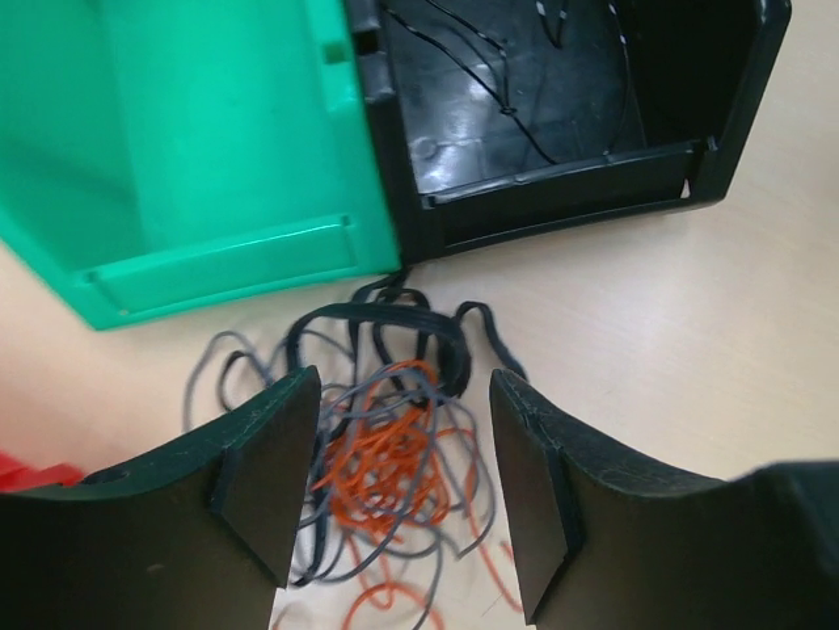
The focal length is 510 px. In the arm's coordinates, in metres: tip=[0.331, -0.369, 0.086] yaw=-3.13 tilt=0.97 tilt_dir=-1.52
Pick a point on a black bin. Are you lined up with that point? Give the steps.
Black bin: pixel (633, 95)
Where the gripper would land, going straight down: (415, 375)
Offset right in the image ~ 0.091 m
Offset up in the image ~ 0.115 m
Image right, in the arm's axes = (cos(yaw), sin(yaw)) = (cos(-3.13), sin(-3.13)) = (-1.000, -0.012)
Image up, in the arm's axes = (-sin(yaw), cos(yaw)) = (0.012, -1.000)
Move = offset right * image right + offset up * image up = 0.091 * (-1.000, -0.012) + 0.115 * (0.012, -1.000) = (-0.090, -0.116) m
Goal = tip + move = (0.331, -0.369) + (-0.090, -0.116) = (0.241, -0.485) m
Distance to move = sqrt((-0.090)**2 + (-0.116)**2) = 0.147 m
Lined up (within 0.02 m)? 0.147 >= 0.02, so no
